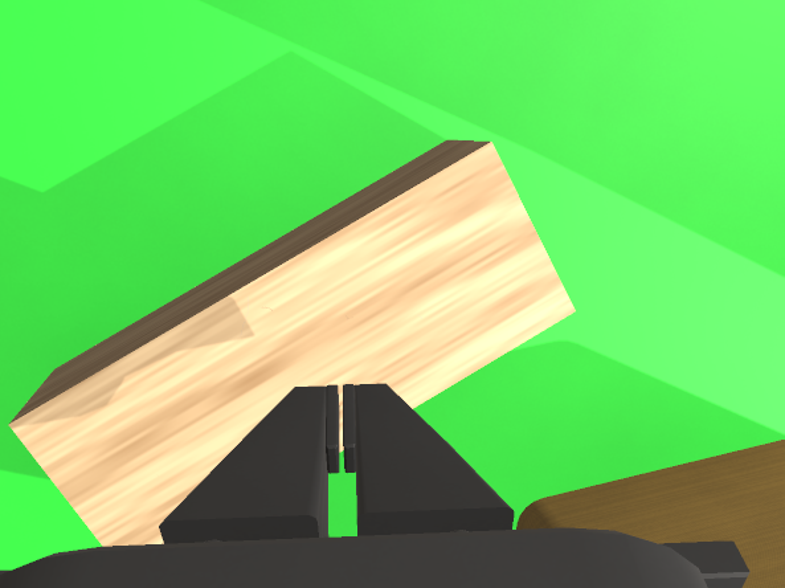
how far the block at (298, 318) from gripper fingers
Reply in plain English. Close to 0.025 m.
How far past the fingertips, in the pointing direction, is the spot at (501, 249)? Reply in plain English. I'd say 0.034 m.
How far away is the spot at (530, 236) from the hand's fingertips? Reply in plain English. approx 0.061 m
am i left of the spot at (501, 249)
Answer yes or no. Yes
